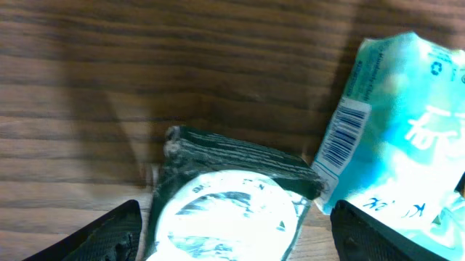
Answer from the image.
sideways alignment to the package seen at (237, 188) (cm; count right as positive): +0.2
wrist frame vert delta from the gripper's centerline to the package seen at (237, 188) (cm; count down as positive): -1.6
